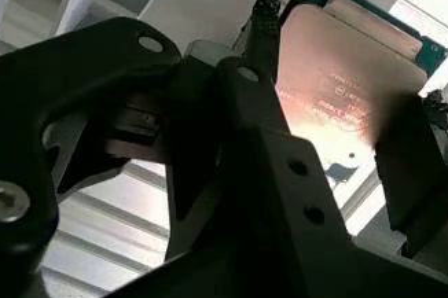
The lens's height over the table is 27.2cm.
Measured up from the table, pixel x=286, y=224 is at 21.9cm.
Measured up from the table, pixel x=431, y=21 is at 0.0cm.
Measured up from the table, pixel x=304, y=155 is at 20.1cm.
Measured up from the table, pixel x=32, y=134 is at 21.0cm.
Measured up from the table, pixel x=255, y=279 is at 22.2cm.
